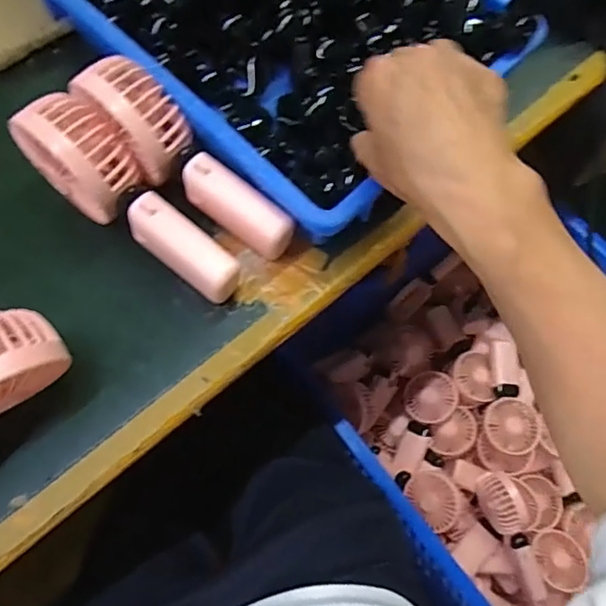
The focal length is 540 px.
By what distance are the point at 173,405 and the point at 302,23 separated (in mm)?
303

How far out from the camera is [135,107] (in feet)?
1.17

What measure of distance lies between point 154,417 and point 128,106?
206 millimetres

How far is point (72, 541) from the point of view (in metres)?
1.00

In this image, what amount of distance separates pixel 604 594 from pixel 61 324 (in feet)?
1.25

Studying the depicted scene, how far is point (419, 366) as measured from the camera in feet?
3.03

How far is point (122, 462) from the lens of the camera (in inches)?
14.01

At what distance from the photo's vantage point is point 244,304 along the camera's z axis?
1.290 ft

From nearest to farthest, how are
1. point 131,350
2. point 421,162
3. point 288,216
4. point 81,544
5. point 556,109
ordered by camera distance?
point 421,162, point 288,216, point 131,350, point 556,109, point 81,544

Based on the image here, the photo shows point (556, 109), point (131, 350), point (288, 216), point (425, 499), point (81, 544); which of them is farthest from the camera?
point (81, 544)

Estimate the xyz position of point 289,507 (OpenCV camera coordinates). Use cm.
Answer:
(-1.5, 22.7, 60.3)

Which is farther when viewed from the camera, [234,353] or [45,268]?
[45,268]

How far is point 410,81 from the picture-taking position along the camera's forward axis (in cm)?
29.3

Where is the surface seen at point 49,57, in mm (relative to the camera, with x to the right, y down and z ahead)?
(-223, -216, 477)

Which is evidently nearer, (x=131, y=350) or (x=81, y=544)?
(x=131, y=350)

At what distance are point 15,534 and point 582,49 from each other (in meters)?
0.57

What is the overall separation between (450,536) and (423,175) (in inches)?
28.95

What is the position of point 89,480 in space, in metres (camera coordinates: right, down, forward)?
(-0.138, 0.115, 0.352)

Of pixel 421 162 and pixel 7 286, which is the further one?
pixel 7 286

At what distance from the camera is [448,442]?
0.91 metres

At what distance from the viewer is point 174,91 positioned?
0.37 metres

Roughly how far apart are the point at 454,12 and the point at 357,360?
2.083 feet

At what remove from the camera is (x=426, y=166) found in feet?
0.94
